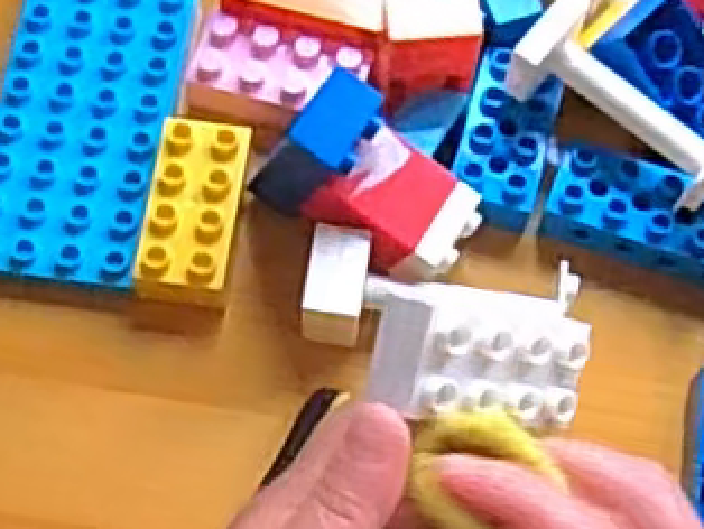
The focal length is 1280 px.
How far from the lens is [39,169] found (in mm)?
467

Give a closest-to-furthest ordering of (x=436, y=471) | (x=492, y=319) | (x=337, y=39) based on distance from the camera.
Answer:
(x=436, y=471) → (x=492, y=319) → (x=337, y=39)

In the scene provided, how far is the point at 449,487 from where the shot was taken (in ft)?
1.094

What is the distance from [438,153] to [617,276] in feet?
0.261

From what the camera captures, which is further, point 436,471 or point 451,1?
point 451,1

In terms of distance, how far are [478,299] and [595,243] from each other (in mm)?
57

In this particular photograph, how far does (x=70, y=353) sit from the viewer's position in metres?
0.453

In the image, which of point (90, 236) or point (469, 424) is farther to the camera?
point (90, 236)

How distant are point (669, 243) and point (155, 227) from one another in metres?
0.180

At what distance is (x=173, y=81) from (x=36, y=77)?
51mm

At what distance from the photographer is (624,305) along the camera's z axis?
46.5cm

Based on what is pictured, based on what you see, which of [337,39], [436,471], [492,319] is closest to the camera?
[436,471]

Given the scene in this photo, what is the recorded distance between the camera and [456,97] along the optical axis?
46.8 centimetres

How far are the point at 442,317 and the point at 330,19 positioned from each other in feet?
0.406

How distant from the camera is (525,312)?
0.434 m

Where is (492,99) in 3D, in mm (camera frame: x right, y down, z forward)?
(51, -60, 472)

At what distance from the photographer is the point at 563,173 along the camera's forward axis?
46.2 centimetres

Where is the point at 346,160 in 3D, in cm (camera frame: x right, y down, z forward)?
(-0.2, -3.4, 41.9)

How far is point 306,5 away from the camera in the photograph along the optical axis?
482 millimetres

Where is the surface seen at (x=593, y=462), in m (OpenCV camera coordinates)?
(0.064, 0.053, 0.339)

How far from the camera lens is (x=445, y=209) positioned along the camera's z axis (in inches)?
17.34

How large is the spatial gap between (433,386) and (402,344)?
0.014m

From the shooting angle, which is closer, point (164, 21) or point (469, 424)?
point (469, 424)
